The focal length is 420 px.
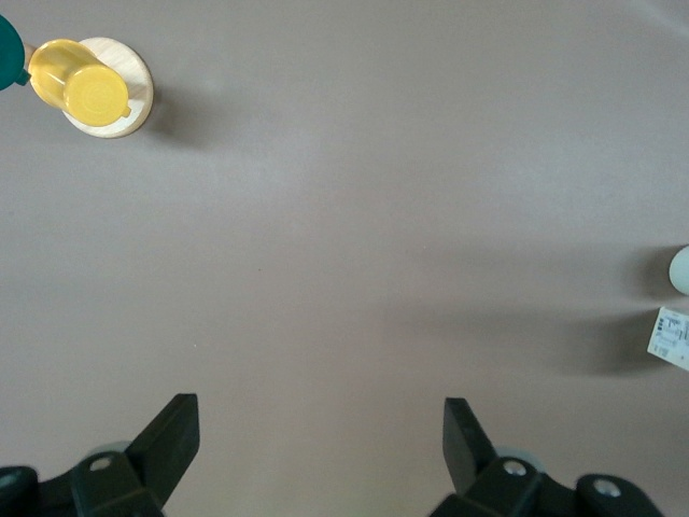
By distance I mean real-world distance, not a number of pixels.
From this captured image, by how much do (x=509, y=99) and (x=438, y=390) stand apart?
0.434m

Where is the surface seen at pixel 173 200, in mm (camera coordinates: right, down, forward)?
(-251, -90, 600)

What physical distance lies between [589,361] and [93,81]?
0.742m

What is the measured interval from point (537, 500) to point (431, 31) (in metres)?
0.597

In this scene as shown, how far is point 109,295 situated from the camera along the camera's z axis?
622 mm

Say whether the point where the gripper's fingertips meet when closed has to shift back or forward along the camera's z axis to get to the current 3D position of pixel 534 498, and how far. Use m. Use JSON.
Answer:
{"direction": "back", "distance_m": 0.068}

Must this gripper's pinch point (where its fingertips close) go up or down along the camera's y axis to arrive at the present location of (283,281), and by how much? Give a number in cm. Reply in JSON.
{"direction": "up", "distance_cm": 3.5}

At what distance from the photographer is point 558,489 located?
10.5cm

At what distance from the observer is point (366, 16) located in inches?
22.02

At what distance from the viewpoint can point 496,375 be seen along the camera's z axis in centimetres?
63.2

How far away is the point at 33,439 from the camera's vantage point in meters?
0.659

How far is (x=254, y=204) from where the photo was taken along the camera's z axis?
59.9cm

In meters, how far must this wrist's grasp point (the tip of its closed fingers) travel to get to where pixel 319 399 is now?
0.501

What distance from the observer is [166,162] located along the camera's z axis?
0.592m

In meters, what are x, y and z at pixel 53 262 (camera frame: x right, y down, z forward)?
(-0.439, -0.001, 0.615)

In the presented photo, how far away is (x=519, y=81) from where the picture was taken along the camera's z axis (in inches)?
22.39

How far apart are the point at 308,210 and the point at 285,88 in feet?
0.558

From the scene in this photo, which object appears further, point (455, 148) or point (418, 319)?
point (418, 319)

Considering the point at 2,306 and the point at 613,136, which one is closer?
the point at 613,136

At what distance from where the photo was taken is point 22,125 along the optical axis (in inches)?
23.10

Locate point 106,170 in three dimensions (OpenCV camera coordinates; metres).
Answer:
(-0.348, -0.133, 0.595)

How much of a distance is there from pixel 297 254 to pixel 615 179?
0.465 m

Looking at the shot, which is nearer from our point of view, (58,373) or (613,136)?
(613,136)

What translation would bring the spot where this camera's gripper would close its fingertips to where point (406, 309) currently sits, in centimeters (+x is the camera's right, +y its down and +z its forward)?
(9.7, 0.7, 45.5)

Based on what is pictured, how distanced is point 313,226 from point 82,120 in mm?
302
